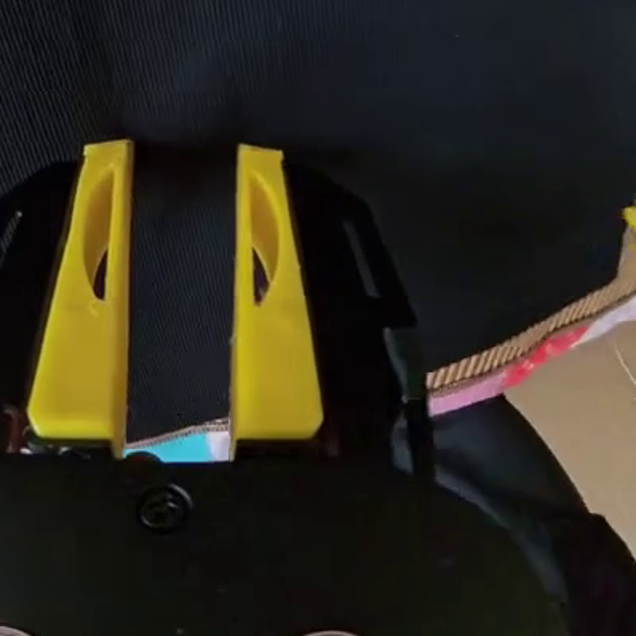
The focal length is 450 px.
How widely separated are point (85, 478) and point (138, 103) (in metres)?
0.10

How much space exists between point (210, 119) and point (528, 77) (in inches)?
4.60

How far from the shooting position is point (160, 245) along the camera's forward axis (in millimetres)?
141

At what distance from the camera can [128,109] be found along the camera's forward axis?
4.14 inches

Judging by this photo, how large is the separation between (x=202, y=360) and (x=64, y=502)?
5.37 inches

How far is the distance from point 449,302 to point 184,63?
6.11 inches

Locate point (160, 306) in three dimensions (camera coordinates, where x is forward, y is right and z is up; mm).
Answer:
(159, -56, 3)

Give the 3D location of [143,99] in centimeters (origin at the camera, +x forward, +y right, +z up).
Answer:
(10.5, -4.6, 5.8)

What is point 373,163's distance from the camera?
14.5cm

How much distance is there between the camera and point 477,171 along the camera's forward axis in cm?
16.4

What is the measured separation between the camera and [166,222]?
0.14 m

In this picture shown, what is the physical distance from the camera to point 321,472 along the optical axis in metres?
0.06

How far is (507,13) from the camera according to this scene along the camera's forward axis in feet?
0.40

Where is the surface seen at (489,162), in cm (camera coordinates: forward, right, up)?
(16.3, 6.8, 5.3)

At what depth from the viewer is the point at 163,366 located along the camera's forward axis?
183 millimetres

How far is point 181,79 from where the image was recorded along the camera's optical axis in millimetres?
104
